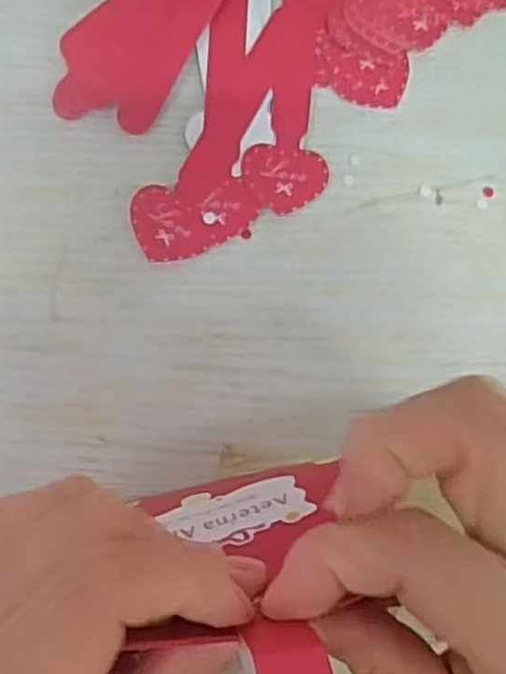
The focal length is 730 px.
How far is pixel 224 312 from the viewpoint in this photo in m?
0.30

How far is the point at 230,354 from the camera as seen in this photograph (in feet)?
0.97

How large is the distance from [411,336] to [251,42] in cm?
14.1

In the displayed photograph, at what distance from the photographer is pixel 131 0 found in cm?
31.5

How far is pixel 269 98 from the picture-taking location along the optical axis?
1.044ft

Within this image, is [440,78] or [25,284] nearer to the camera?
[25,284]

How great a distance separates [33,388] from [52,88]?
0.13 m

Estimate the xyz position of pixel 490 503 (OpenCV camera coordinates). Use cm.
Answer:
(5.0, 3.6, 15.8)

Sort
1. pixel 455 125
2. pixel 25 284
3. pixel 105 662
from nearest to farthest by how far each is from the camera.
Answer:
1. pixel 105 662
2. pixel 25 284
3. pixel 455 125

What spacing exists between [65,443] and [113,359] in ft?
0.12

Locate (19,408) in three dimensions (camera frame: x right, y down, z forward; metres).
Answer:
(-0.092, 0.028, 0.281)

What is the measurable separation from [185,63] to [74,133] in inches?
2.18

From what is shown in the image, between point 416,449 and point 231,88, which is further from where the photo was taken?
point 231,88

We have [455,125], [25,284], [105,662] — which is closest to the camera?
[105,662]

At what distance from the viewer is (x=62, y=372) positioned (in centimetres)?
28.5

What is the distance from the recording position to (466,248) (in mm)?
320

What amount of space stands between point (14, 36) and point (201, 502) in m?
0.21

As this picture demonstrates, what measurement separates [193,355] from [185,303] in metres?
0.02

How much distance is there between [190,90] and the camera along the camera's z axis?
315 mm

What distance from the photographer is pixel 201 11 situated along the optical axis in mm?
320

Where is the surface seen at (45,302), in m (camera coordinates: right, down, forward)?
(-0.083, -0.014, 0.290)

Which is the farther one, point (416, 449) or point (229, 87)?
point (229, 87)

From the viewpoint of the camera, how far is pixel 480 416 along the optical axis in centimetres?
15.6
